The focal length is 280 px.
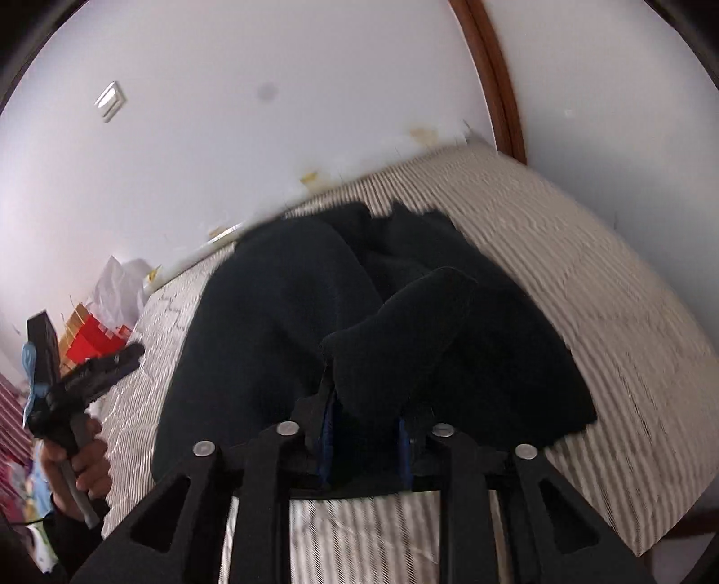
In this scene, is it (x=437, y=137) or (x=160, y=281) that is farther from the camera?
(x=160, y=281)

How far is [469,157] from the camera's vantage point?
17.52 inches

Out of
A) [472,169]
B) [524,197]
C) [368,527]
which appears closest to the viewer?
[368,527]

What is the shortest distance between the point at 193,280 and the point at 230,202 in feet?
0.68

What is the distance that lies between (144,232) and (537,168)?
1.03 metres

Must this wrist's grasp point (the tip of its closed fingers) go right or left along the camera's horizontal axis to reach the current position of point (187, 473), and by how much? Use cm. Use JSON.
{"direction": "left", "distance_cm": 5.0}

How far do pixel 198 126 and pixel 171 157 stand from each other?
0.10 meters

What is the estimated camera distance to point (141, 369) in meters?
0.39

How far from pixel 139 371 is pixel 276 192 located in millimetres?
487

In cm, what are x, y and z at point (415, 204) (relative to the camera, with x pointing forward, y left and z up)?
(38.5, -7.1, 14.7)

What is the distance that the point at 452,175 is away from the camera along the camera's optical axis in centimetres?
41.2

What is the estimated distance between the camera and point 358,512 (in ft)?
0.51

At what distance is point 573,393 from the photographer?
0.421 feet

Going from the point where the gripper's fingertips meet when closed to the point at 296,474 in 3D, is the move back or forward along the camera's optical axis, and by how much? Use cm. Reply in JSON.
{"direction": "back", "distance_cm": 6.5}

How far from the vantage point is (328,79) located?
426mm

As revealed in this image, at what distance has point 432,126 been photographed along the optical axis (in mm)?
511

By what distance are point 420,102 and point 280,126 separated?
310 millimetres

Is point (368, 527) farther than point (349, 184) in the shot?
No

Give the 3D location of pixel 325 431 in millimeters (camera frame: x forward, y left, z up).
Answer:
(81, 14, -41)

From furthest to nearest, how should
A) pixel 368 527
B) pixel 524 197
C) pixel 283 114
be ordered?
1. pixel 283 114
2. pixel 524 197
3. pixel 368 527

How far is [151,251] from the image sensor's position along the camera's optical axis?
0.61 m

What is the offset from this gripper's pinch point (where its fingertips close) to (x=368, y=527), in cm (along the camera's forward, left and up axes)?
(1.8, 0.1, -12.1)

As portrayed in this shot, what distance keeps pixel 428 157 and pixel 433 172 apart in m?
0.08

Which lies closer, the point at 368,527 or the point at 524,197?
the point at 368,527

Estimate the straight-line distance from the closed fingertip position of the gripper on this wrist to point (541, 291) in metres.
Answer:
0.19

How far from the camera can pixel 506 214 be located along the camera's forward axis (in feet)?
0.98

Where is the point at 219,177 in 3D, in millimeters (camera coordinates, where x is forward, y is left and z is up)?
(531, 349, 297)
